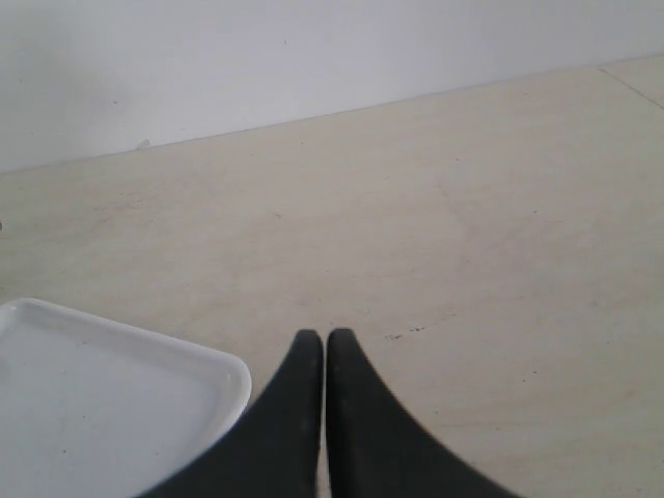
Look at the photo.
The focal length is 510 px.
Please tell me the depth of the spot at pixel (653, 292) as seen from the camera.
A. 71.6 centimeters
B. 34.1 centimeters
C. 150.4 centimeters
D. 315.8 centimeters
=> B. 34.1 centimeters
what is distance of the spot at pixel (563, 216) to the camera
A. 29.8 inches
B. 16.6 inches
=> B. 16.6 inches
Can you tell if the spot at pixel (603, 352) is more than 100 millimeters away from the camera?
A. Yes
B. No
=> A. Yes
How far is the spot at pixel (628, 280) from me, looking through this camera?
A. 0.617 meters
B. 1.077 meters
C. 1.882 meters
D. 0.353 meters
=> D. 0.353 meters
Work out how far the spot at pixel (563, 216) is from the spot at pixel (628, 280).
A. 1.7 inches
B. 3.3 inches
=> B. 3.3 inches
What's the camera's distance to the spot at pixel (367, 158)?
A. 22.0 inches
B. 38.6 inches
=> A. 22.0 inches
